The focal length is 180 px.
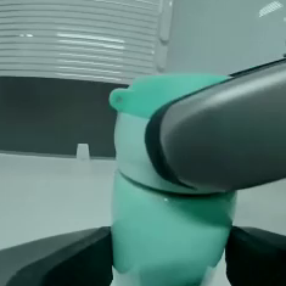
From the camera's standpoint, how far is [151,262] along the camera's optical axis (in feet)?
0.227

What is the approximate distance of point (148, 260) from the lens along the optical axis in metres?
0.070

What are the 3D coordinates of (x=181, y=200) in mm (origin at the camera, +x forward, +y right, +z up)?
(61, 13, -20)

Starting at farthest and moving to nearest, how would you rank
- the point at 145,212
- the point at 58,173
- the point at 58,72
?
the point at 58,72 > the point at 58,173 > the point at 145,212

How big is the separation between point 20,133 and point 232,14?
89.7 cm

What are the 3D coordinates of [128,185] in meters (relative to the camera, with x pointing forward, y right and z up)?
(0.069, -0.006, -0.016)

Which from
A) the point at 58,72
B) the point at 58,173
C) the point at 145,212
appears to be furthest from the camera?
the point at 58,72

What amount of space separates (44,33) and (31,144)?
36.6cm

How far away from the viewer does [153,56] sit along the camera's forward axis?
59.5cm

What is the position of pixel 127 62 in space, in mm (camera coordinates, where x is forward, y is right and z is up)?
(590, -57, 268)

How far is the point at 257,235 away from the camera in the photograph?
63mm

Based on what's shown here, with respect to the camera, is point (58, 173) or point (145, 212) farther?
point (58, 173)

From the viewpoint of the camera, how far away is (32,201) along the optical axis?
36.5 cm

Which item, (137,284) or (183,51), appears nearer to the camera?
(137,284)

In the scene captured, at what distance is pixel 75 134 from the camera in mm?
594

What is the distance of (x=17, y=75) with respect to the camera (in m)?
0.551

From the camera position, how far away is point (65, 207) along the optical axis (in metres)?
0.362

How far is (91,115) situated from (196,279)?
56.8 cm

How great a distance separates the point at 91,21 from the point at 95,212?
572 millimetres

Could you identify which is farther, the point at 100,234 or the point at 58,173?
the point at 58,173

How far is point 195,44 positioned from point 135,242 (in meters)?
0.690

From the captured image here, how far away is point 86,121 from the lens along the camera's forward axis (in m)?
0.587

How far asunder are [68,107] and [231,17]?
0.695 metres
